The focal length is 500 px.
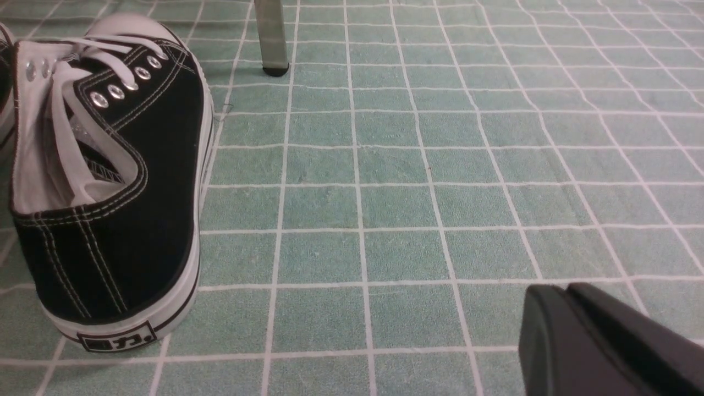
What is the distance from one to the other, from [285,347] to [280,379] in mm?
15

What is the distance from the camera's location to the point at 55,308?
19.8 cm

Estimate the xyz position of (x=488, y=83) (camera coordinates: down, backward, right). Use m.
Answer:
(-0.094, -0.394, 0.107)

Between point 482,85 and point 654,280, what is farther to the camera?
point 482,85

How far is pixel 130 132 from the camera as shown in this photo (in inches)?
9.62

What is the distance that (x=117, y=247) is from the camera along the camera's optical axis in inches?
7.84

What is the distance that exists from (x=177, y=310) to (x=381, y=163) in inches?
6.07

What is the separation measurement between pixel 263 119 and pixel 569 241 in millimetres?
214

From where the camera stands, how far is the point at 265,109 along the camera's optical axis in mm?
362

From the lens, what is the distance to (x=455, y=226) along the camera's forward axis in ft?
0.922

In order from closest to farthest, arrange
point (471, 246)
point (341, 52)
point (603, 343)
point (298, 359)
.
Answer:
point (603, 343), point (298, 359), point (471, 246), point (341, 52)

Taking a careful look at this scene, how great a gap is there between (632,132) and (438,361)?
236mm

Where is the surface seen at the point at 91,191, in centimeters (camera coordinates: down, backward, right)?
(-0.5, -22.1, -11.5)

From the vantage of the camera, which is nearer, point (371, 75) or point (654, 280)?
point (654, 280)

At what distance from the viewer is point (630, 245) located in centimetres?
27.4

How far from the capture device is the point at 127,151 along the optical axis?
23.3 cm

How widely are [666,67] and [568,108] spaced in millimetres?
122

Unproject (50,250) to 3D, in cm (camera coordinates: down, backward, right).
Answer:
(1.8, -18.6, -11.2)

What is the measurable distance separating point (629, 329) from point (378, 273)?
173 mm

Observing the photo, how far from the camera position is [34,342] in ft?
0.732

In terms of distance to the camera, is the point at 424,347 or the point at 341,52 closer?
the point at 424,347

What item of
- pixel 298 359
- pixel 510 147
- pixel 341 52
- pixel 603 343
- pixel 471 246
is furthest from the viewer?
pixel 341 52

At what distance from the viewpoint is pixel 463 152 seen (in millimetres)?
329
